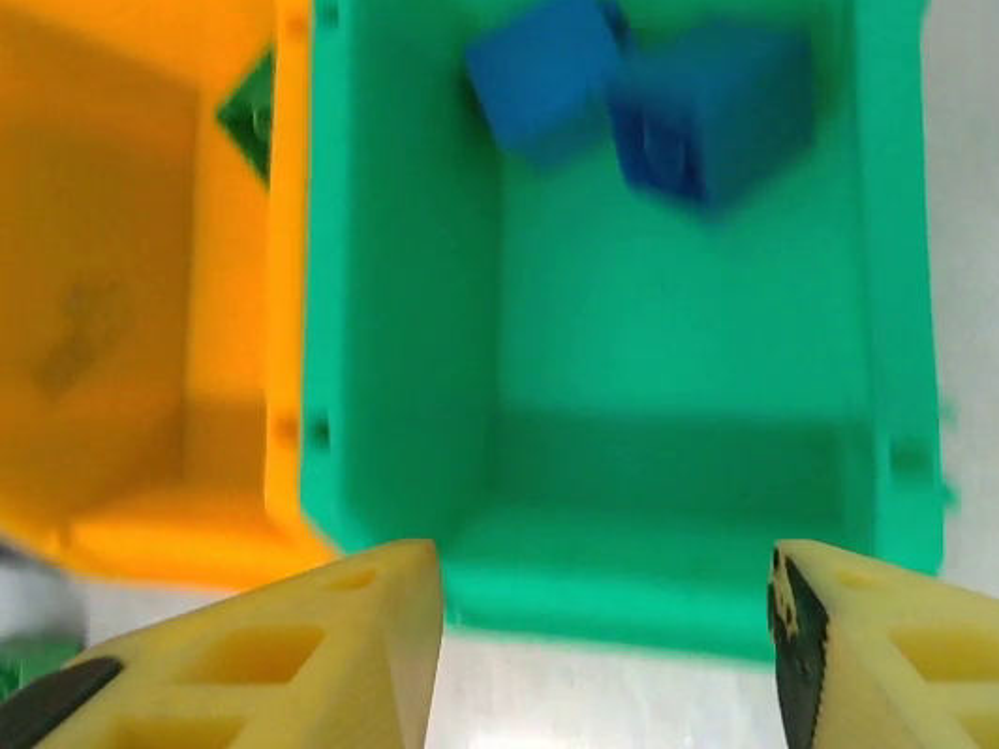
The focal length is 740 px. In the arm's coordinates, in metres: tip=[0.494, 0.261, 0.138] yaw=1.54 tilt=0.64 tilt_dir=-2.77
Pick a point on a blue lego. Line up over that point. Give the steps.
Blue lego: at (710, 109)
Going straight down, the gripper lands at: (719, 476)
Gap right in the image ≈ 0.006 m
Gap up in the image ≈ 0.086 m
Image right, in the arm's axes = (cos(yaw), sin(yaw)) = (cos(1.54), sin(1.54)) = (0.031, 1.000)
Image up, in the arm's axes = (-sin(yaw), cos(yaw)) = (-1.000, 0.031)
Move = gap right × image right + gap up × image up = 0.006 × (0.031, 1.000) + 0.086 × (-1.000, 0.031) = (-0.086, 0.009) m
Target = tip + move = (0.494, 0.261) + (-0.086, 0.009) = (0.408, 0.270) m
Distance to move = √((-0.086)² + 0.009²) = 0.086 m
Already lined up (within 0.02 m)? 0.086 ≥ 0.02, so no
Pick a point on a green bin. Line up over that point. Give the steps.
Green bin: at (594, 387)
Going straight down, the gripper lands at: (719, 476)
Gap right in the image ≈ -0.036 m
Gap up in the image ≈ 0.025 m
Image right, in the arm's axes = (cos(yaw), sin(yaw)) = (cos(1.54), sin(1.54)) = (0.031, 1.000)
Image up, in the arm's axes = (-sin(yaw), cos(yaw)) = (-1.000, 0.031)
Move = gap right × image right + gap up × image up = -0.036 × (0.031, 1.000) + 0.025 × (-1.000, 0.031) = (-0.026, -0.035) m
Target = tip + move = (0.494, 0.261) + (-0.026, -0.035) = (0.468, 0.226) m
Distance to move = √((-0.026)² + (-0.035)²) = 0.044 m
Already lined up (within 0.02 m)? 0.044 ≥ 0.02, so no
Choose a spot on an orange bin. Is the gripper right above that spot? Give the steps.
Orange bin: at (153, 261)
Going straight down, the gripper lands at: (719, 476)
Gap right in the image ≈ -0.184 m
Gap up in the image ≈ 0.067 m
Image right, in the arm's axes = (cos(yaw), sin(yaw)) = (cos(1.54), sin(1.54)) = (0.031, 1.000)
Image up, in the arm's axes = (-sin(yaw), cos(yaw)) = (-1.000, 0.031)
Move = gap right × image right + gap up × image up = -0.184 × (0.031, 1.000) + 0.067 × (-1.000, 0.031) = (-0.073, -0.182) m
Target = tip + move = (0.494, 0.261) + (-0.073, -0.182) = (0.421, 0.079) m
Distance to move = √((-0.073)² + (-0.182)²) = 0.196 m
Lined up (within 0.02 m)? 0.196 ≥ 0.02, so no
